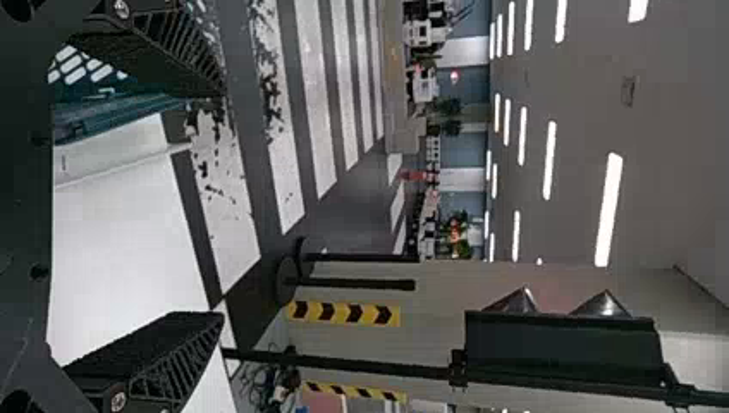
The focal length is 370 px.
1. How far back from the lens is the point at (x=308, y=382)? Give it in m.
approx. 2.686 meters
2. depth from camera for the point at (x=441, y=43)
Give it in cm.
approx. 942.6 centimeters
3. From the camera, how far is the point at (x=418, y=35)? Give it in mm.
approx. 8126 millimeters
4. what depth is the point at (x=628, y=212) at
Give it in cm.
approx. 333.0 centimeters
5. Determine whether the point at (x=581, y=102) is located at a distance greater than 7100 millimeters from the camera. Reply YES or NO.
NO
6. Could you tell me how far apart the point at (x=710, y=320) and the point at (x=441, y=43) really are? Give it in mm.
approx. 8746 millimeters
